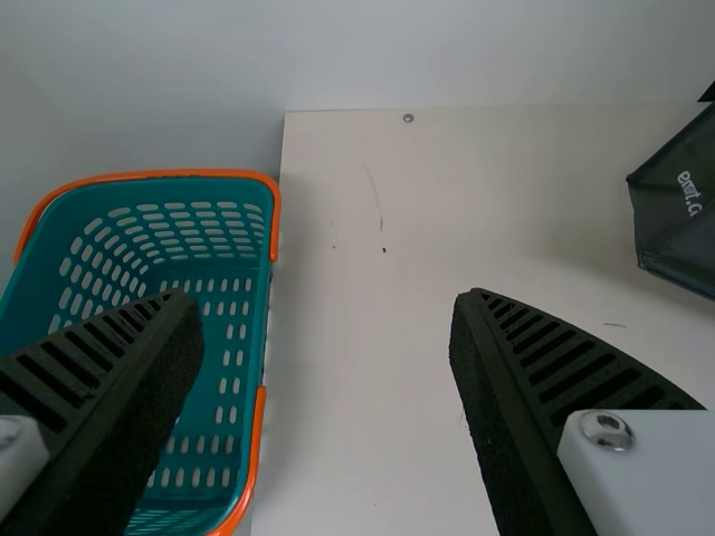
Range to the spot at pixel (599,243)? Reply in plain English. Close to 49.7 centimetres.
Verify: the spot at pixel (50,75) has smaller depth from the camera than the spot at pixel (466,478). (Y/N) N.
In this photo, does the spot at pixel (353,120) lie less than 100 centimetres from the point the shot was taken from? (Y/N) Y.
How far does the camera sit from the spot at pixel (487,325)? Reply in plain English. Estimated at 10.2 centimetres.
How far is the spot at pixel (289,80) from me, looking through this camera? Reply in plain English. Roughly 55.8 centimetres.
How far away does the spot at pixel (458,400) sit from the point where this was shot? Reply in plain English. Approximately 42.2 centimetres.
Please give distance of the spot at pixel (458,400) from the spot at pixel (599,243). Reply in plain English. Around 24.9 centimetres.
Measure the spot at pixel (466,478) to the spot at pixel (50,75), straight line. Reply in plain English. ~66.4 centimetres
